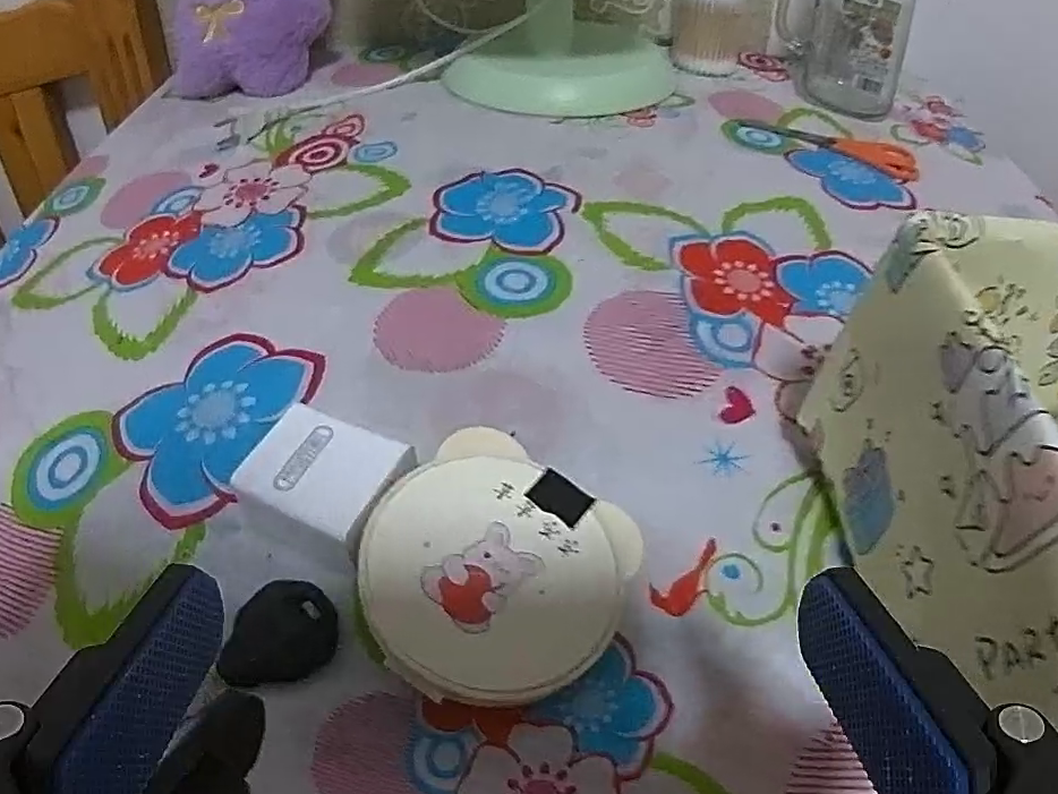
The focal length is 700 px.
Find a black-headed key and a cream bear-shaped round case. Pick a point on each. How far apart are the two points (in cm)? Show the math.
Black-headed key: at (278, 630), depth ≈ 18.3 cm
Cream bear-shaped round case: at (498, 578), depth ≈ 18.3 cm
Difference in the image plane ≈ 6.6 cm
Depth difference = 18.3 − 18.3 = 0.0 cm
Straight-line distance = √(difference in the image plane² + depth difference²) = √(6.6² + 0.0²) = 6.6 cm
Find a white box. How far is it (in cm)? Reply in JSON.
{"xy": [321, 479], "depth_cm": 19.9}
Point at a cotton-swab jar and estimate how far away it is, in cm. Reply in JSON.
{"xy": [707, 23], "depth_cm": 47.5}
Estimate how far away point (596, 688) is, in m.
0.18
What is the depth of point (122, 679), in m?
0.08
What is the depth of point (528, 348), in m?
0.27
